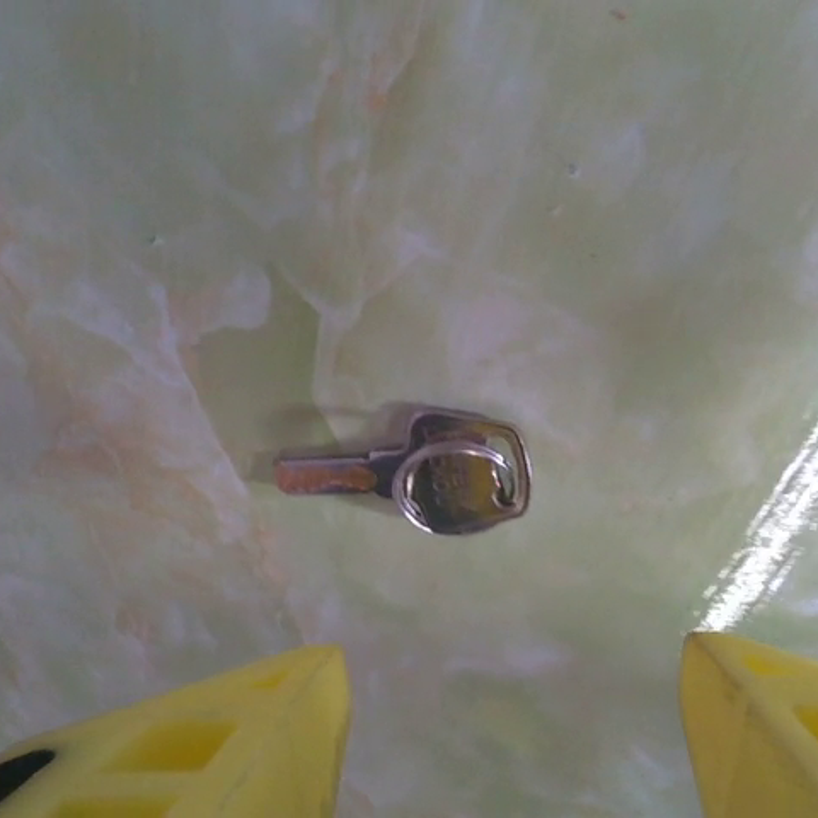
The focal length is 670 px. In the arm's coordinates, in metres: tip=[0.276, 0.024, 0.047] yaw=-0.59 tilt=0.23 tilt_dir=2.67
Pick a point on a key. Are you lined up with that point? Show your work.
Key: pixel (430, 479)
Where the gripper would land: (555, 514)
Gap right in the picture: about -0.024 m
Gap up in the picture: about 0.007 m
Picture right, in the arm's axes = (cos(yaw), sin(yaw)) = (cos(-0.59), sin(-0.59)) = (0.831, -0.556)
Picture up, in the arm's axes = (-sin(yaw), cos(yaw)) = (0.556, 0.831)
Move = gap right * picture right + gap up * picture up = -0.024 * (0.831, -0.556) + 0.007 * (0.556, 0.831) = (-0.016, 0.019) m
Target = tip + move = (0.276, 0.024) + (-0.016, 0.019) = (0.260, 0.043) m
Length of the move = sqrt((-0.016)^2 + 0.019^2) = 0.025 m
Lined up (within 0.02 m)? 0.025 >= 0.02, so no
